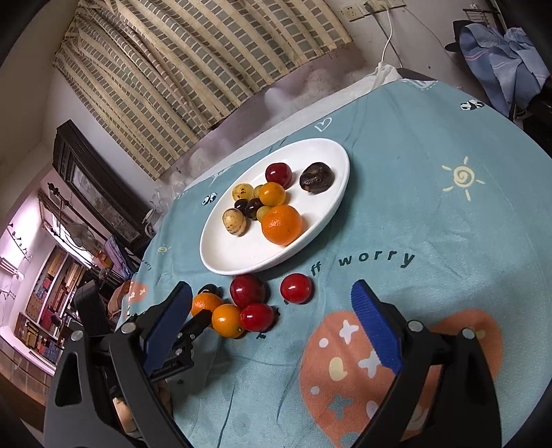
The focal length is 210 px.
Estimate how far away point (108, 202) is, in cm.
131.7
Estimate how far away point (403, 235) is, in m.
0.157
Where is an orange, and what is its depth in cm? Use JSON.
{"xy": [281, 224], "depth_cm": 22.4}
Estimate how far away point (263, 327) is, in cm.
18.5
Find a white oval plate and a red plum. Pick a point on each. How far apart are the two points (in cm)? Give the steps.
White oval plate: at (220, 261), depth ≈ 28.9 cm
Red plum: at (247, 290), depth ≈ 21.0 cm
Gap in the image plane ≈ 5.0 cm
Depth gap = 28.9 − 21.0 = 7.9 cm
Total distance = √(gap in the image plane² + depth gap²) = √(5.0² + 7.9²) = 9.3 cm
